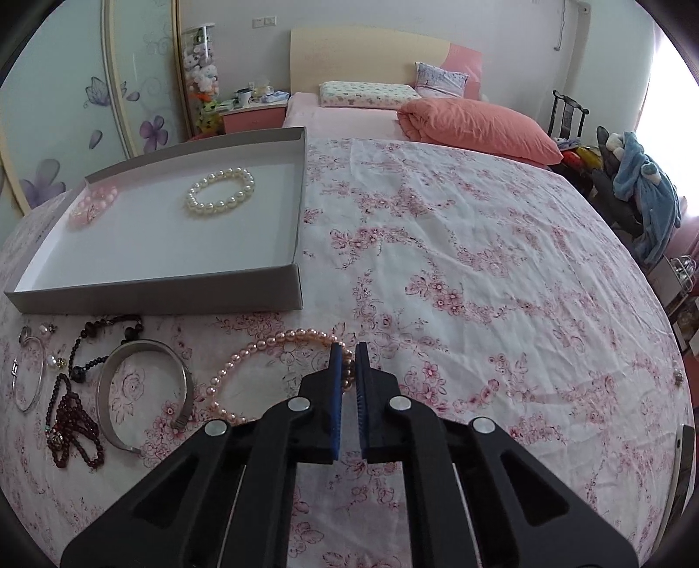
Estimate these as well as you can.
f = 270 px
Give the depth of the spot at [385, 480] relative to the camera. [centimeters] About 9.1 centimeters
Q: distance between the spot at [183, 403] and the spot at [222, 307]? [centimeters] About 5.6 centimeters
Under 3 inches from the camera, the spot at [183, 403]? No
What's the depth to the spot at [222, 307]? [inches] About 5.2 inches
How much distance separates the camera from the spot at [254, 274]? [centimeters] About 11.6 centimeters
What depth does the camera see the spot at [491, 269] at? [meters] About 0.174 meters
